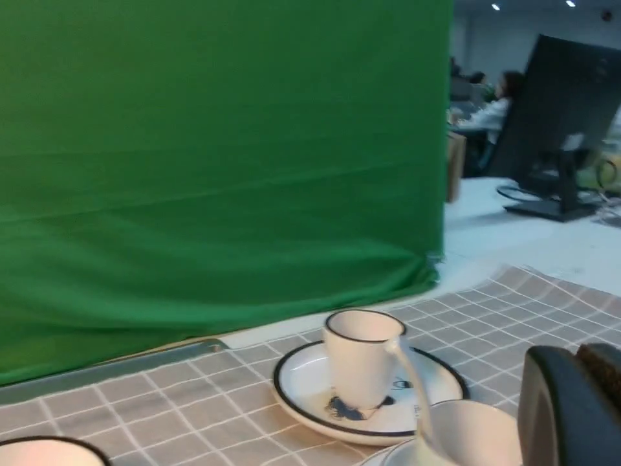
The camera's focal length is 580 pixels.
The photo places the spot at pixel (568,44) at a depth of 1.420 m.
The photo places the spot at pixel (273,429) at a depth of 0.520 m.
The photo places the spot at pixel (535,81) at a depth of 1.417 m.
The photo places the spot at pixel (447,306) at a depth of 0.844 m.
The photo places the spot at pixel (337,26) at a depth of 0.731 m.
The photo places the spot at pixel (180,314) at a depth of 0.675 m.
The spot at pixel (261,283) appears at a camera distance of 0.737 m.
